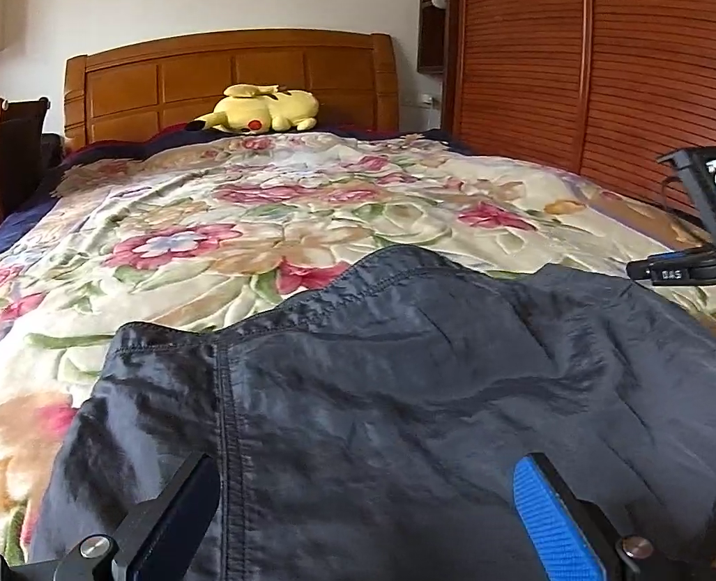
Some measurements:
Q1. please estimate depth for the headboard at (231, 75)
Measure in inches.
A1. 62.5 in

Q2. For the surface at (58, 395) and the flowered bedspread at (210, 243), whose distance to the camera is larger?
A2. the flowered bedspread at (210, 243)

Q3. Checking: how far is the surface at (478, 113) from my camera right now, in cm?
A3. 155.0 cm

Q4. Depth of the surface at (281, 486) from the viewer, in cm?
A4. 17.9 cm

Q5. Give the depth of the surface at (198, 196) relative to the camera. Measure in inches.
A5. 34.1 in

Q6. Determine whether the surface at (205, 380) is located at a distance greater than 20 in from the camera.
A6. no

